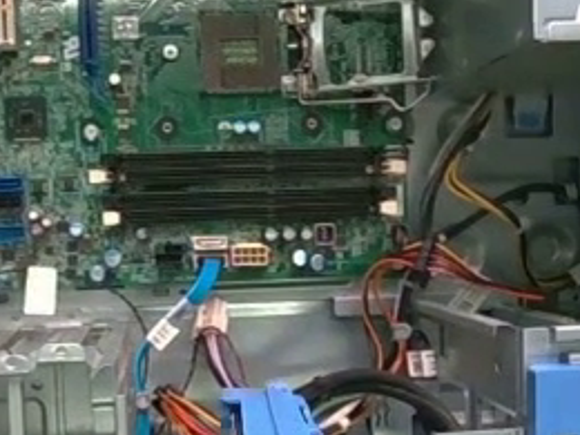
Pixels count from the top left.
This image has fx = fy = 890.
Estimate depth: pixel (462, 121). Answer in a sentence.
From the lens, pixel (462, 121) is about 464 mm away.

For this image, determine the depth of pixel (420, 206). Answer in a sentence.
The estimated depth of pixel (420, 206) from the camera is 466 mm.

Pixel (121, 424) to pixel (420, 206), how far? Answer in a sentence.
The straight-line distance between pixel (121, 424) and pixel (420, 206) is 212 mm.

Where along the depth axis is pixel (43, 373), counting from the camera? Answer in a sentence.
The z-distance from the camera to pixel (43, 373) is 456 mm.

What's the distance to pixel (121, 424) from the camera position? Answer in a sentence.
The camera's distance to pixel (121, 424) comes out to 320 mm.

